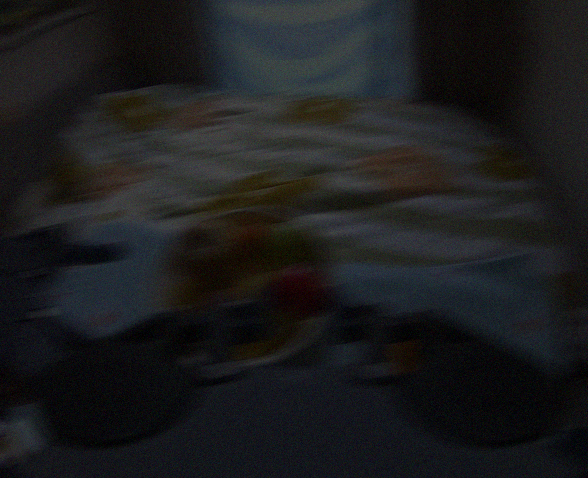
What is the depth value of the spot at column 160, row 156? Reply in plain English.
The camera sees the spot at column 160, row 156 at a depth of 941mm.

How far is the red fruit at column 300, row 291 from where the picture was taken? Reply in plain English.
The distance between the lens and the red fruit at column 300, row 291 is 132mm.

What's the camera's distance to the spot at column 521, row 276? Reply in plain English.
In camera coordinates, the spot at column 521, row 276 has a depth of 253mm.

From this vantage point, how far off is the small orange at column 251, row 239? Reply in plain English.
From where the picture was taken, the small orange at column 251, row 239 is about 306mm away.

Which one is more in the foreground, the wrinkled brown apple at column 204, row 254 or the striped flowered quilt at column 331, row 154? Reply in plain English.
Out of the wrinkled brown apple at column 204, row 254 and the striped flowered quilt at column 331, row 154, closest to the camera is the wrinkled brown apple.

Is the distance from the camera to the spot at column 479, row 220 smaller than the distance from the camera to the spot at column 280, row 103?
Yes

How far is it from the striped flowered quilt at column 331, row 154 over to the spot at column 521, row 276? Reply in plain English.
The distance of the striped flowered quilt at column 331, row 154 from the spot at column 521, row 276 is about 637mm.

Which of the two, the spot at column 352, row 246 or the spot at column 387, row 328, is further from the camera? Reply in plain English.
Of the pair the spot at column 352, row 246 and the spot at column 387, row 328, the one farther out is the spot at column 352, row 246.

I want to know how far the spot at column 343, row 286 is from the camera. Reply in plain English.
By my estimate, the spot at column 343, row 286 is 287mm from the camera.

